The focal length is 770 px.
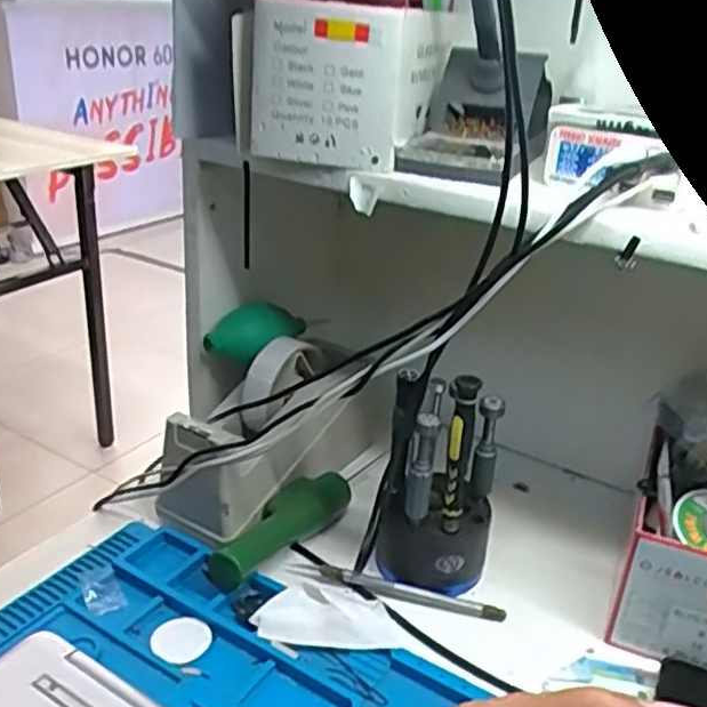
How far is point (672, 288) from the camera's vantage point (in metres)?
0.62

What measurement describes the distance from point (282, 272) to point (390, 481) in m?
0.20

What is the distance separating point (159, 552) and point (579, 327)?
38.5 cm

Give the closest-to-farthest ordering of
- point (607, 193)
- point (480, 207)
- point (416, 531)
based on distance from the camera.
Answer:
point (607, 193)
point (480, 207)
point (416, 531)

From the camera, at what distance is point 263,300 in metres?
0.63

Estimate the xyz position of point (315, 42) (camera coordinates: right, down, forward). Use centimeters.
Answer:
(-2.3, -18.6, 46.7)

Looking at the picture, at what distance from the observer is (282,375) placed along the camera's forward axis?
60.0cm

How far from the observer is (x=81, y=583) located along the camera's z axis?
1.704ft

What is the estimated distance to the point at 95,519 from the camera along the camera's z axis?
58.4cm

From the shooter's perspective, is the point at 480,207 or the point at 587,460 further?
the point at 587,460

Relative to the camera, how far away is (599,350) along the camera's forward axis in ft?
2.14

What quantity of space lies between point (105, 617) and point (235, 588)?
8.6 centimetres

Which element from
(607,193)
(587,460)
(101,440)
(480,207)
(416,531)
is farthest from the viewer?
(101,440)

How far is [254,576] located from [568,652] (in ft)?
0.70

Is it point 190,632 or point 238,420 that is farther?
point 238,420

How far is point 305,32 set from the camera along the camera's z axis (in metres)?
0.47

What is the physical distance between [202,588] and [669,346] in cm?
41.6

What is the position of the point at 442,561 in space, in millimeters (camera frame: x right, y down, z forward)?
(61, 141, 519)

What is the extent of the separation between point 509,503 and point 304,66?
15.07 inches

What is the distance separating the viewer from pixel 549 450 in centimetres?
70.7

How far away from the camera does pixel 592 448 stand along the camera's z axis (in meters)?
0.69

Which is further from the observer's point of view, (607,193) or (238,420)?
(238,420)

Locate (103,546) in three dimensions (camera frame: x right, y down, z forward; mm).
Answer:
(-184, 142, 563)
